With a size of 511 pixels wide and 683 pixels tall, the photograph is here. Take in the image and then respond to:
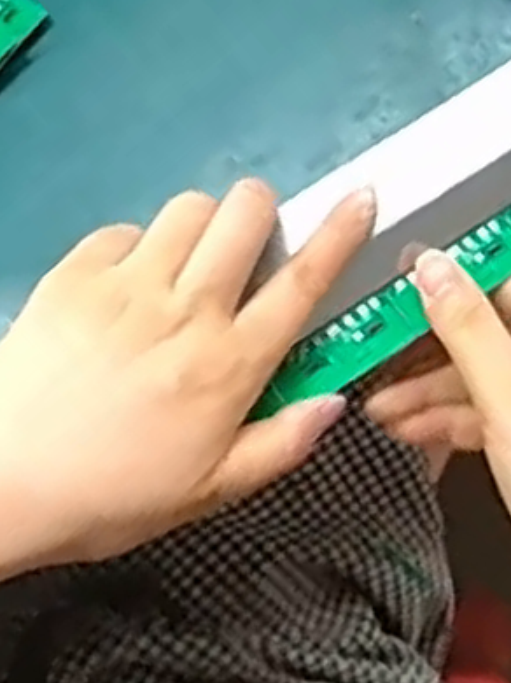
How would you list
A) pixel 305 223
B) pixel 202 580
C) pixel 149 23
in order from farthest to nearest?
pixel 202 580 > pixel 149 23 > pixel 305 223

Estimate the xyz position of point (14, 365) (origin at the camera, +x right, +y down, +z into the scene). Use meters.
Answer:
(-0.070, 0.006, 0.358)

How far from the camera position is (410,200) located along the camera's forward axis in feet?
1.30

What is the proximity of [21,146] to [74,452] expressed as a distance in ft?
0.44

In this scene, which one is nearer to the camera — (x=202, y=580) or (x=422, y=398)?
(x=422, y=398)

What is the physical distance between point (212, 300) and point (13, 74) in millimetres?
131

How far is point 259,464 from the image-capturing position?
14.55 inches

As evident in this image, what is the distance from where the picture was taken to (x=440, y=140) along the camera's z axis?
400mm

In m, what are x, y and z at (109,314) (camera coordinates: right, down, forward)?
(-0.043, -0.008, 0.360)

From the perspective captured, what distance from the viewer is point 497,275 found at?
39.0 centimetres

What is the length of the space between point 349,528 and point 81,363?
0.22 metres

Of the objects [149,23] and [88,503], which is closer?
[88,503]

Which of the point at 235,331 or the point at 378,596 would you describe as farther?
the point at 378,596

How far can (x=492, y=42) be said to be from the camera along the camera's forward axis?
0.41 meters

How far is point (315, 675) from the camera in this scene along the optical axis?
20.12 inches

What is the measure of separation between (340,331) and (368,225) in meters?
0.04

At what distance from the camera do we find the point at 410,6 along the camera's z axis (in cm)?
42.1

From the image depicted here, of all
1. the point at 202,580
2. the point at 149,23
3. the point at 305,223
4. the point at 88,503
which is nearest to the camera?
the point at 88,503

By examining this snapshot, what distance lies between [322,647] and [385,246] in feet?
0.68

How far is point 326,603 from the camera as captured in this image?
1.731 feet

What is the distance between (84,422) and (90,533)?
32 millimetres

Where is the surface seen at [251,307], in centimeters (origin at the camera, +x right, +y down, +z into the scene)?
(-0.1, -1.1, 37.0)

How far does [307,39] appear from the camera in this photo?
0.43 meters
